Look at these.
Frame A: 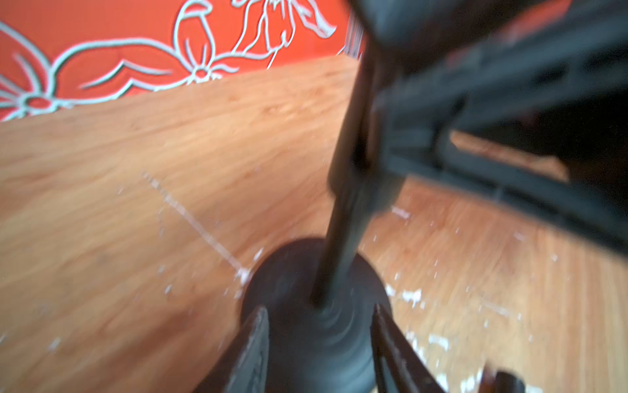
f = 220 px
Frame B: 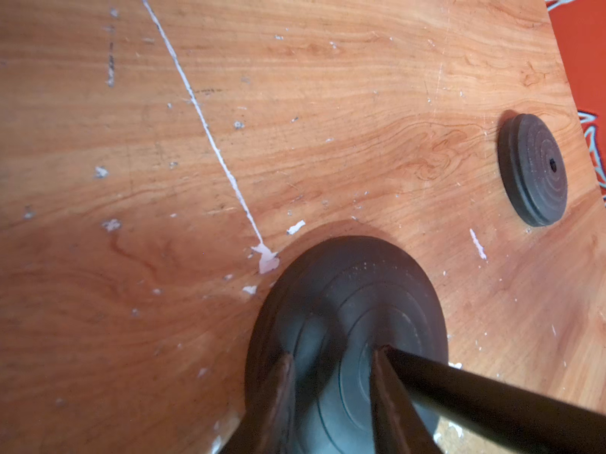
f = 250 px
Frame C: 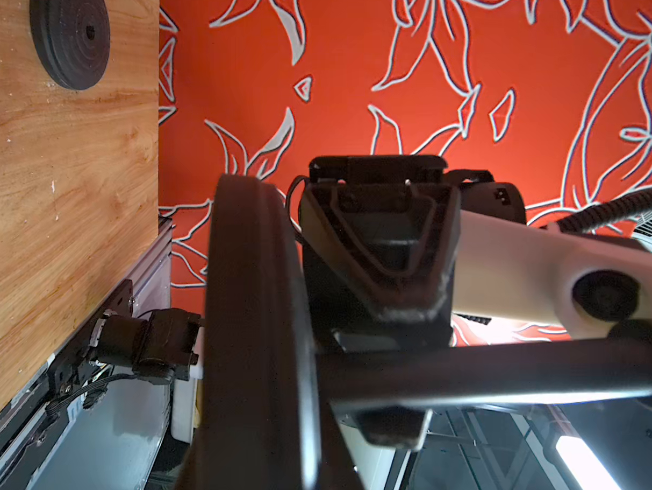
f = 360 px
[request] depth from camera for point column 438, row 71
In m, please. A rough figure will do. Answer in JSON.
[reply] {"estimate_m": 0.67}
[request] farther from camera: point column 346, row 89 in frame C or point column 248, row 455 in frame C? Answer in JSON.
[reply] {"estimate": "point column 346, row 89 in frame C"}
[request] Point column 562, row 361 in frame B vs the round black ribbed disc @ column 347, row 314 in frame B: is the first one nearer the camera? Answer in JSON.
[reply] {"estimate": false}
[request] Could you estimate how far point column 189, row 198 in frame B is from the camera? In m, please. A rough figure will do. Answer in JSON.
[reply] {"estimate_m": 0.11}
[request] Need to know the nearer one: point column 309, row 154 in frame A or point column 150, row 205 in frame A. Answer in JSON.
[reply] {"estimate": "point column 150, row 205 in frame A"}
